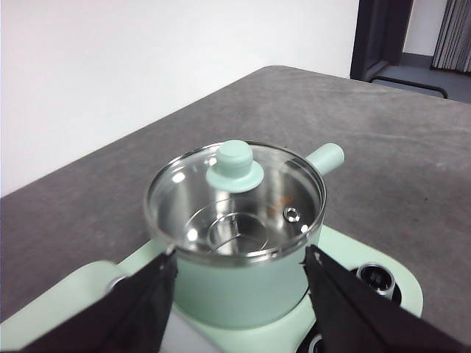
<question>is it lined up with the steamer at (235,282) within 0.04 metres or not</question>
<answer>no</answer>
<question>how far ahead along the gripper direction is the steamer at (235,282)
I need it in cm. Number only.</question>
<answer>9.9</answer>
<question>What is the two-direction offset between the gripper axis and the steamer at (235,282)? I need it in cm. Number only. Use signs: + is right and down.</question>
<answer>-0.5, 8.9</answer>
